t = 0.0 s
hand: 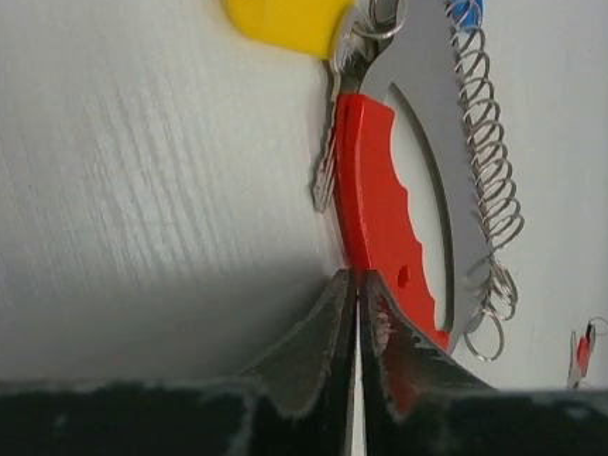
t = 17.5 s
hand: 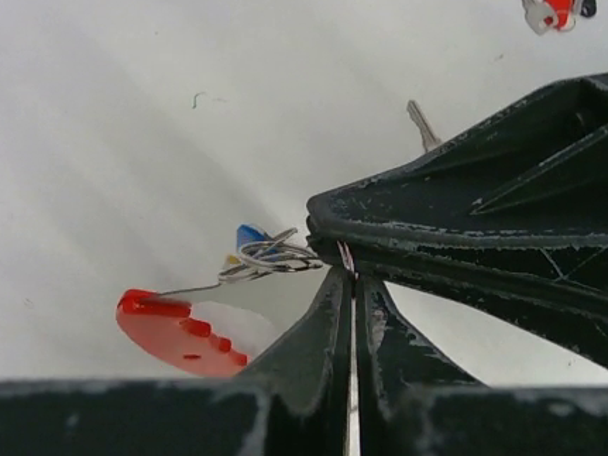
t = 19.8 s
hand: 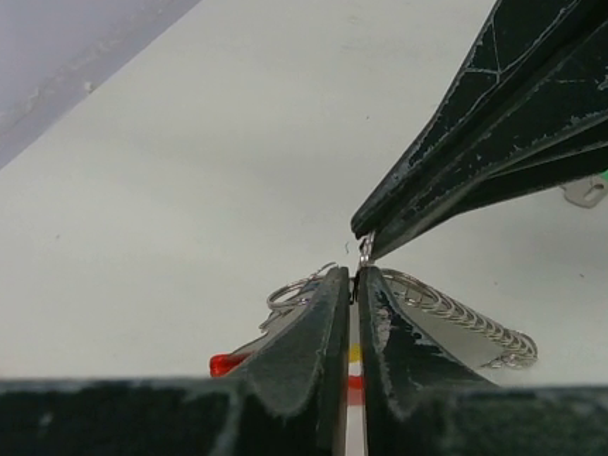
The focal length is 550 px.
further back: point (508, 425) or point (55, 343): point (55, 343)
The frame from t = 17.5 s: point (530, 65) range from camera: 369mm
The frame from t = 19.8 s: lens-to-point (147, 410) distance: 34mm
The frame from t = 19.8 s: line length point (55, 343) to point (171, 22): 436mm
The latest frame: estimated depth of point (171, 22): 670mm
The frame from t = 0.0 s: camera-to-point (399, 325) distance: 100mm
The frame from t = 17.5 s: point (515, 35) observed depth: 371mm
